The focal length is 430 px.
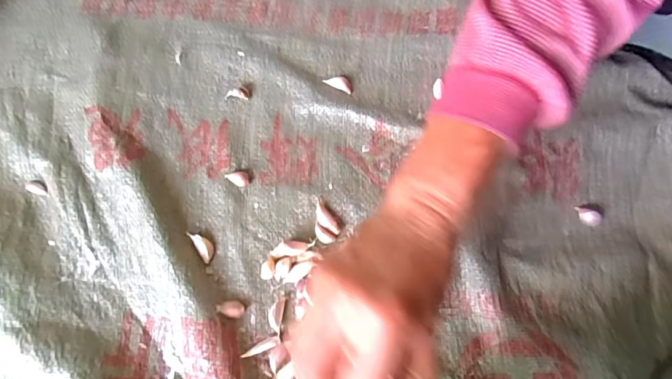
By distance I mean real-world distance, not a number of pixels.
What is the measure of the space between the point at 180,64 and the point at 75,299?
0.746ft

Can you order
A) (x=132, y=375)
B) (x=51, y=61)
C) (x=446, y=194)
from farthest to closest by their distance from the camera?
(x=51, y=61) → (x=132, y=375) → (x=446, y=194)

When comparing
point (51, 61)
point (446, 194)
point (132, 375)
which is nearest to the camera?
point (446, 194)

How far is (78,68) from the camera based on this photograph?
407mm

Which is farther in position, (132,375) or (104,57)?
(104,57)

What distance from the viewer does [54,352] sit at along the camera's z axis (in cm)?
32.7

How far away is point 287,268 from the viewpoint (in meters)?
0.360

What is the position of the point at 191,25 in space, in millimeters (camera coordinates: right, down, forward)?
(-144, -163, 429)

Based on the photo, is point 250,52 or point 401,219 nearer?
point 401,219

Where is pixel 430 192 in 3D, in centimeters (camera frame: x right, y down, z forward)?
(5.8, 0.2, 26.3)

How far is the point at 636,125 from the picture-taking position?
0.400 m

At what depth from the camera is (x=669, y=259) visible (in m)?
0.386

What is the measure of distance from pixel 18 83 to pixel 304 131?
27.5 cm

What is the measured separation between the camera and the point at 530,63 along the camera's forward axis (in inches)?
10.32

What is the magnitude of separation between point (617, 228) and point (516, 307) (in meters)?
0.128

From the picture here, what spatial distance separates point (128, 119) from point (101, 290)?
0.498 feet

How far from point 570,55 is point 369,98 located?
18.7 centimetres

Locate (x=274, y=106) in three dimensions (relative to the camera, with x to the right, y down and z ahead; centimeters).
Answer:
(-5.8, -7.9, 41.0)

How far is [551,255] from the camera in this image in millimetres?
383

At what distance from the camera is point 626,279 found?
386mm

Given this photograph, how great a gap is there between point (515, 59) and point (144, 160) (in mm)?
308

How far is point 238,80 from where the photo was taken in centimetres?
41.5

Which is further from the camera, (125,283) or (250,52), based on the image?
(250,52)
